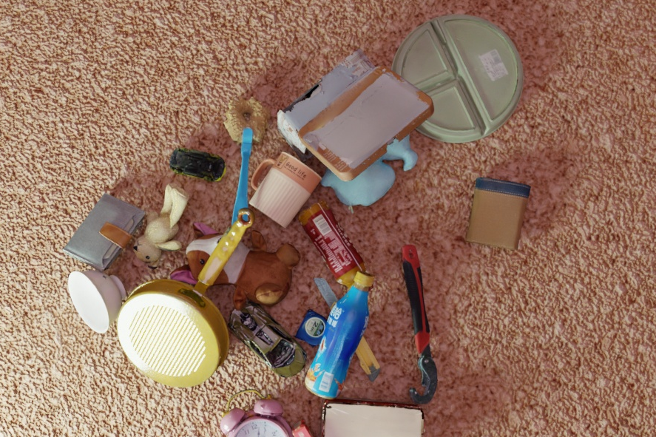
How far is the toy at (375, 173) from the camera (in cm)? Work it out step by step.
Edge pixels: (335, 193), (417, 155)
Real size ≈ 15.7 cm
Size in the image = √((417 − 335)² + (193 − 155)²) = 90 px
Focal length ≈ 680 px
Depth = focal length × real size ÷ size in the image = 680 × 15.7 ÷ 90 = 118.6 cm
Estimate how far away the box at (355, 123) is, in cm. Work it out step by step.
Edge pixels: (303, 153), (399, 76)
Real size ≈ 19.8 cm
Size in the image = √((399 − 303)² + (153 − 76)²) = 123 px
Depth = focal length × real size ÷ size in the image = 680 × 19.8 ÷ 123 = 109.5 cm
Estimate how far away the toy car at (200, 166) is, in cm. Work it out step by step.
Edge pixels: (170, 157), (225, 171)
Real size ≈ 10.1 cm
Size in the image = √((225 − 170)² + (171 − 157)²) = 57 px
Depth = focal length × real size ÷ size in the image = 680 × 10.1 ÷ 57 = 120.5 cm
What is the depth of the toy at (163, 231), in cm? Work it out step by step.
Edge pixels: (184, 190), (147, 265)
Real size ≈ 14.5 cm
Size in the image = √((184 − 147)² + (265 − 190)²) = 84 px
Depth = focal length × real size ÷ size in the image = 680 × 14.5 ÷ 84 = 117.4 cm
